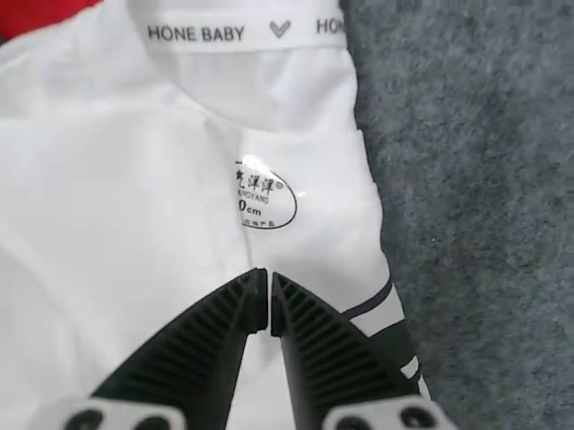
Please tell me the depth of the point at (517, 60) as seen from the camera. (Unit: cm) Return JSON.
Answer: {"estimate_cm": 14.4}
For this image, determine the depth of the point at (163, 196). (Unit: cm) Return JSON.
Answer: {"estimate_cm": 13.2}
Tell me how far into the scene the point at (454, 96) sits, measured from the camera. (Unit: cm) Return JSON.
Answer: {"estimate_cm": 14.5}
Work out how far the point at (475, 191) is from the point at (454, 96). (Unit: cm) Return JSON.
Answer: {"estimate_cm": 3.8}
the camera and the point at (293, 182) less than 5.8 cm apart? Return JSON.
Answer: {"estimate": false}
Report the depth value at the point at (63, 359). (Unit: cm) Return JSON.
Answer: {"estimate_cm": 14.7}
